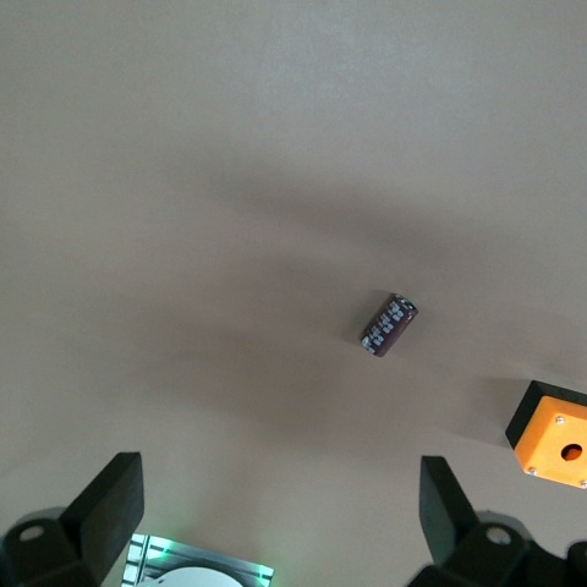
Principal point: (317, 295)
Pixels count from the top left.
### Taking the camera as the origin, where is the small dark red-black component? Express it as x, y, z in cm along x right, y forward, z up.
(6.6, 47.4, -3.5)

